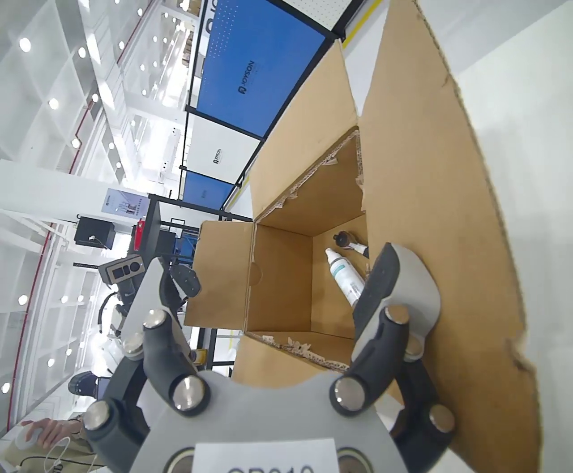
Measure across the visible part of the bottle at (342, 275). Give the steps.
Physical size ≈ 3.9 cm
Opposite edges: (335, 280), (354, 268)
Size in the image = √((354 − 335)² + (280 − 268)²) = 22 px
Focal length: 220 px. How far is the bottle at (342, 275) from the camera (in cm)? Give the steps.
Distance = focal length × physical size ÷ size in the image = 220 × 3.9 ÷ 22 = 39.0 cm
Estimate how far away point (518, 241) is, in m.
0.205
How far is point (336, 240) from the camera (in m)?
0.420
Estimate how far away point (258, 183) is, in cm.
45.3
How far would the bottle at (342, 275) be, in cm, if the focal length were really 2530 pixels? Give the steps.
Distance = focal length × physical size ÷ size in the image = 2530 × 3.9 ÷ 22 = 448.5 cm
